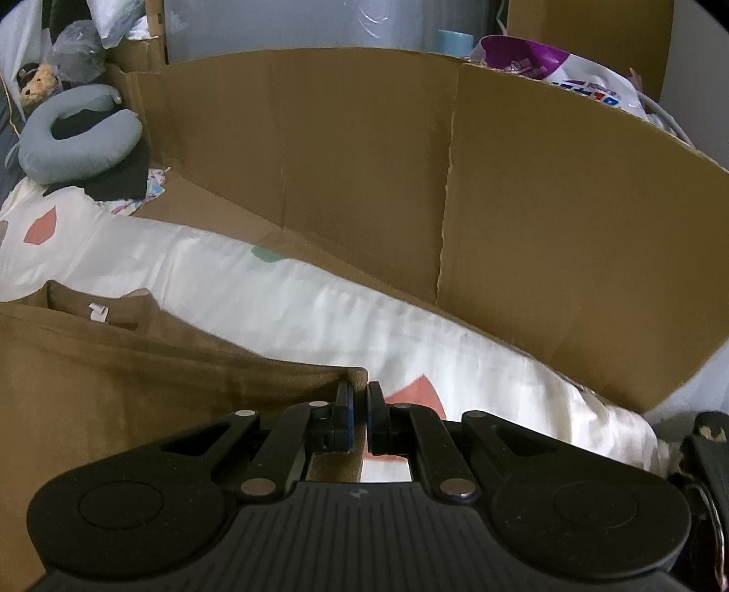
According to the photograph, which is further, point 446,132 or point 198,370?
point 446,132

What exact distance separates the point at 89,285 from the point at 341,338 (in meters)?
0.314

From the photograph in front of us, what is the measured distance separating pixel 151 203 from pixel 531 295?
0.576 metres

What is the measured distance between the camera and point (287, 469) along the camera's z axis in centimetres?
6.3

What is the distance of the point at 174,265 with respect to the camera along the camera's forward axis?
0.335 meters

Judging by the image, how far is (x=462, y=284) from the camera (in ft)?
0.922

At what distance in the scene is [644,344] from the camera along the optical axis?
182mm

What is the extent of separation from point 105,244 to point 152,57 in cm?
35.8

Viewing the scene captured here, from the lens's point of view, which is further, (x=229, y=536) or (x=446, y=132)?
(x=446, y=132)

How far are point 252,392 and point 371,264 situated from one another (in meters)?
0.211

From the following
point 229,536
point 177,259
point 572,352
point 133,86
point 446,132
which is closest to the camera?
point 229,536

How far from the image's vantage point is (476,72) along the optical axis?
0.152 m

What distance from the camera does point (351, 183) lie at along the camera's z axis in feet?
0.994

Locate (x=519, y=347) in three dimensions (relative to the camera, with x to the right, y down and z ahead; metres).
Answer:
(0.140, 0.033, 0.279)

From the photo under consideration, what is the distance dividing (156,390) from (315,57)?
0.289 m

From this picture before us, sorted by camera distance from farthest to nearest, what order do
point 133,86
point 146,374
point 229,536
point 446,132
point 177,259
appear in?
point 133,86 > point 177,259 > point 446,132 > point 146,374 > point 229,536

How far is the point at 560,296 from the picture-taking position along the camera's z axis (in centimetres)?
21.8

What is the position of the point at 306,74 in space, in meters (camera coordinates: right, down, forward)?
(-0.050, -0.216, 0.255)

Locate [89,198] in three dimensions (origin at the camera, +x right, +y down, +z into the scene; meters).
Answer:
(-0.432, -0.177, 0.392)

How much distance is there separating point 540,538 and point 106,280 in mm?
434

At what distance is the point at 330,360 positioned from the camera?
26.4 cm

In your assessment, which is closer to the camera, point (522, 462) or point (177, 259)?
point (522, 462)

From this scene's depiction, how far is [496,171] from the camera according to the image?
19.2 centimetres
